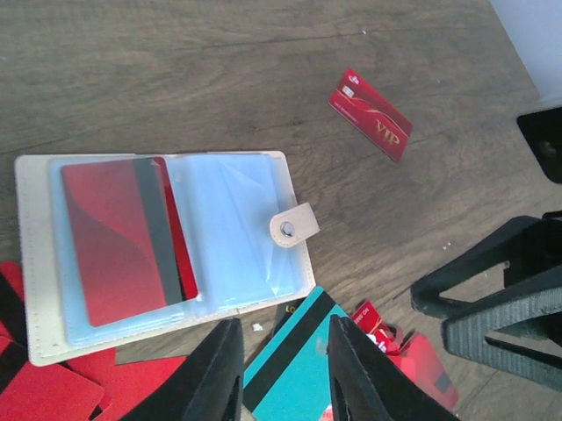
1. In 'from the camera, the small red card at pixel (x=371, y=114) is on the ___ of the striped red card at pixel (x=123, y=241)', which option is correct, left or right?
Right.
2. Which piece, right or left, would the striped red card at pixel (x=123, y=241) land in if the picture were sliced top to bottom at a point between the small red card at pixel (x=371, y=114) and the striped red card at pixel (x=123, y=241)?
Left.
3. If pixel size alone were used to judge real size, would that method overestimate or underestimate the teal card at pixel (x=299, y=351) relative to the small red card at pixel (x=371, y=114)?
Overestimate.
